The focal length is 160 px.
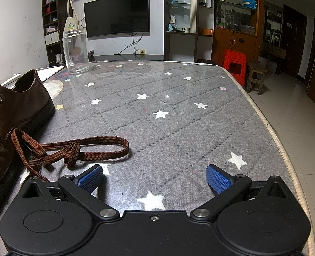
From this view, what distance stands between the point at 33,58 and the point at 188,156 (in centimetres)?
268.6

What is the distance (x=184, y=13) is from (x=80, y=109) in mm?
1886

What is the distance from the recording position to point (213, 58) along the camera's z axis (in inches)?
81.66

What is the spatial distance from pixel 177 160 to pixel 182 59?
7.216ft

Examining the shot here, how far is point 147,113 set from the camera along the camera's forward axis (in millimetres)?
224

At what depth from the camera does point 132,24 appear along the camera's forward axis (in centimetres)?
186.7

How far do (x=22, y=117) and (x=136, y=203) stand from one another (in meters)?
0.194

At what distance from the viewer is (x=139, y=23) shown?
184.6 cm

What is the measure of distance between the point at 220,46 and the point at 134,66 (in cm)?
208.1

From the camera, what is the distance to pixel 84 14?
1781 mm

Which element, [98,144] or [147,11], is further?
[147,11]

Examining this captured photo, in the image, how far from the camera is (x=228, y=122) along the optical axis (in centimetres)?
20.8

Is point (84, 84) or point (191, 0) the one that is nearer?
point (84, 84)

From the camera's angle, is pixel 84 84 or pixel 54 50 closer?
pixel 84 84

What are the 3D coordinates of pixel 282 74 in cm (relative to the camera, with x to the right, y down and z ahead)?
(319.2, -136.9, 294.9)

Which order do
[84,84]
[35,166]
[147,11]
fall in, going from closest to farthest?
[35,166] → [84,84] → [147,11]

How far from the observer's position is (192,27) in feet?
5.034

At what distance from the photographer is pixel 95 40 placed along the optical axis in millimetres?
2064

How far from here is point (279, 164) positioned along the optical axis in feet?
0.471

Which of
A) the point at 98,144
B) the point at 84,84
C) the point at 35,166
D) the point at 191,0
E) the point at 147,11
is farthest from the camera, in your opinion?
the point at 147,11

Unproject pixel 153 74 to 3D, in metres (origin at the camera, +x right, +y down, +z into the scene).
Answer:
(-0.009, -0.123, 0.355)

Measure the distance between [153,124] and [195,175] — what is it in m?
0.090

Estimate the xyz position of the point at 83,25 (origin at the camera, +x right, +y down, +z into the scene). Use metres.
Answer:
(-1.151, -1.600, 1.909)
